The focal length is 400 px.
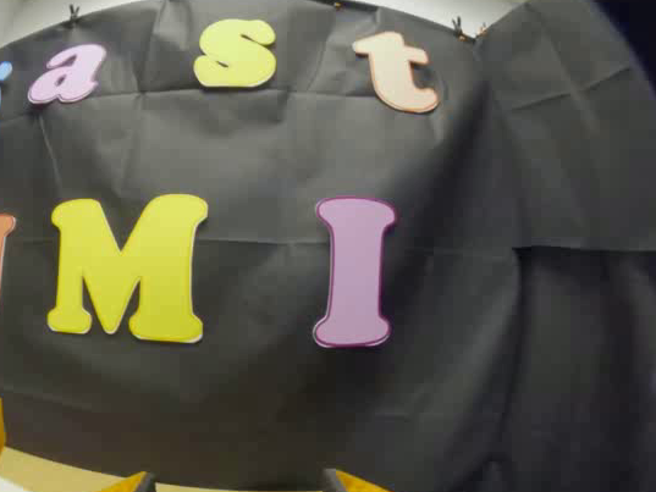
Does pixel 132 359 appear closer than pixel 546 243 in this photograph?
Yes

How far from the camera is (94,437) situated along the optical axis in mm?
657

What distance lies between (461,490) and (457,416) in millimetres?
265

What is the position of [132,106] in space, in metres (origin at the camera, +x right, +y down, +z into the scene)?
(-0.396, -0.378, 0.774)

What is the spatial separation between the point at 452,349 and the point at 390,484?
37.4cm

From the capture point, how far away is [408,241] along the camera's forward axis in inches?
31.95

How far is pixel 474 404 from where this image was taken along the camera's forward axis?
2.726ft

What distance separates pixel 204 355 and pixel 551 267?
83.0 centimetres

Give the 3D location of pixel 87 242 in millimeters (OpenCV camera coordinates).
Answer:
(-466, -31, 695)

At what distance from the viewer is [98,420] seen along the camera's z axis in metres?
0.660

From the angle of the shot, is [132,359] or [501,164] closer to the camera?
[132,359]

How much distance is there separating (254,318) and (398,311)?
0.956 feet

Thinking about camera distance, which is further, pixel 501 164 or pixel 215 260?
pixel 501 164

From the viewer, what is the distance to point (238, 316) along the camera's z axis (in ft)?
2.304

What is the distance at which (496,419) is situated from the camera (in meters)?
0.866

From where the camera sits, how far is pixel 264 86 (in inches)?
32.30

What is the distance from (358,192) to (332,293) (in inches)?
9.25

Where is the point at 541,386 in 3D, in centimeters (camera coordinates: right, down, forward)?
(54.8, 33.5, 83.5)

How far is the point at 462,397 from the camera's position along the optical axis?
2.682 feet

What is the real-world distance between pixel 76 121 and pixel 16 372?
0.676 m

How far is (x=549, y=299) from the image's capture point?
87.7 centimetres
